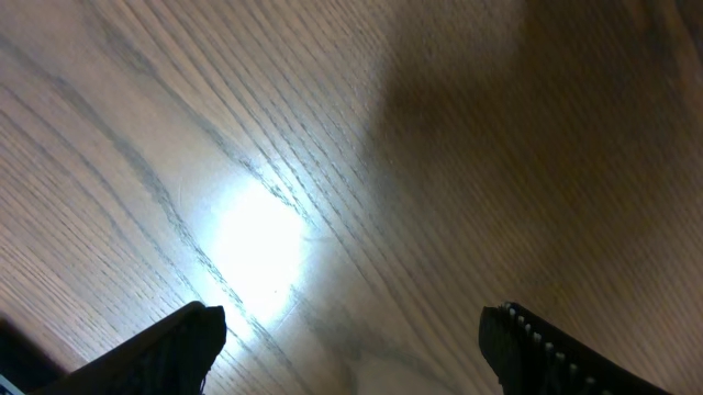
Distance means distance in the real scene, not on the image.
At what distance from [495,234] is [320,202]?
95 mm

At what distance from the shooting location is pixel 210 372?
22.7cm

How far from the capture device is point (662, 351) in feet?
0.661

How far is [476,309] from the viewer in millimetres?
203

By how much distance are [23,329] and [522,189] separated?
0.317 m

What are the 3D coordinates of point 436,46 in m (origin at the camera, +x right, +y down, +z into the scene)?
(0.038, -0.072, 0.168)

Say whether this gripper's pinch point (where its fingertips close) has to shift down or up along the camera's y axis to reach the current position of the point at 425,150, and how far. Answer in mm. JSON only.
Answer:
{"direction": "up", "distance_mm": 58}

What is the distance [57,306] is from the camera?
0.222m

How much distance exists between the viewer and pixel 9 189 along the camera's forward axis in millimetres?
203

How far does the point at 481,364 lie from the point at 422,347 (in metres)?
0.037

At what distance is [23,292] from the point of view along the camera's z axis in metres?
0.221

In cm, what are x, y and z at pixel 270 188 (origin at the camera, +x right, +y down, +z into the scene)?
(-4.5, -0.5, 19.2)

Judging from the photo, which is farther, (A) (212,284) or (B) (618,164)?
(A) (212,284)

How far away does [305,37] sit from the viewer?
0.171 meters

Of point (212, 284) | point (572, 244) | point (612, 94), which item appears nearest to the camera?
point (612, 94)

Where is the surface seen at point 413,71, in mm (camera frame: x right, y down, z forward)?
(28, -61, 172)

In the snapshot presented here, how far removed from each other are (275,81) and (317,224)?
0.253 feet

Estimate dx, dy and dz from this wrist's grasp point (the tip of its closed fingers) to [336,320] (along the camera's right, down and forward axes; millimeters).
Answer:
(-10, 39, 115)

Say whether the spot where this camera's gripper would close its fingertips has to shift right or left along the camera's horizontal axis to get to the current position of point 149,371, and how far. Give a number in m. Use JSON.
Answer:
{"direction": "left", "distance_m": 0.039}

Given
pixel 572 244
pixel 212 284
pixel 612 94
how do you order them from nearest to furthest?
pixel 612 94, pixel 572 244, pixel 212 284

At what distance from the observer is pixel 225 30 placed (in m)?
0.172

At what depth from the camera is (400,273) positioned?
0.656ft

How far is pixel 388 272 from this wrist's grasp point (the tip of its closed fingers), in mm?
107

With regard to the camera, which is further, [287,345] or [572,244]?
[287,345]

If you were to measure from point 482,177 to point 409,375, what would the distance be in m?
0.129

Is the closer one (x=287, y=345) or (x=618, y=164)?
(x=618, y=164)
